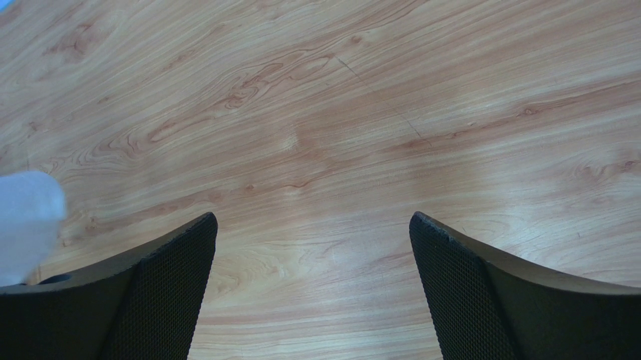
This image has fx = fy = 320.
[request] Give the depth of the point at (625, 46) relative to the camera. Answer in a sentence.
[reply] The point at (625, 46) appears at a camera distance of 8.7 inches.
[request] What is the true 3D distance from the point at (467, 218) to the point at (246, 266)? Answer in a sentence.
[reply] Between the point at (467, 218) and the point at (246, 266), the distance is 8.8 inches.
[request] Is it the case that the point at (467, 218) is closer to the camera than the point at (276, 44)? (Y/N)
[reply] Y
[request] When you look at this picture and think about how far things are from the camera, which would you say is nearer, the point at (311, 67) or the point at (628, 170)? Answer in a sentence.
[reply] Of the two, the point at (311, 67) and the point at (628, 170), the one nearest the camera is the point at (628, 170).
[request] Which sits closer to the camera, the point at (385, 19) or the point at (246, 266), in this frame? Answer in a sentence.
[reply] Comparing how far the point at (385, 19) and the point at (246, 266) are from the camera, the nearer is the point at (385, 19).
